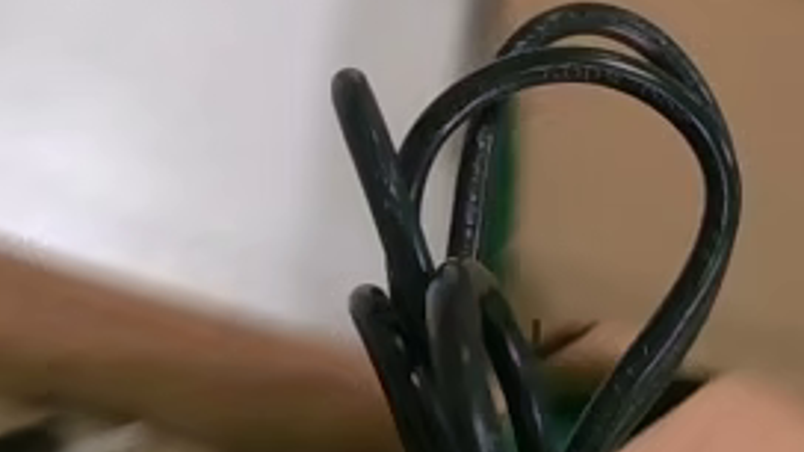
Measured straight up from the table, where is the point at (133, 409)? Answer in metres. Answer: Around 0.017 metres.
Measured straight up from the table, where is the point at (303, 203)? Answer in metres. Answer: Around 0.000 metres.
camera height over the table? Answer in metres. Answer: Around 0.339 metres.
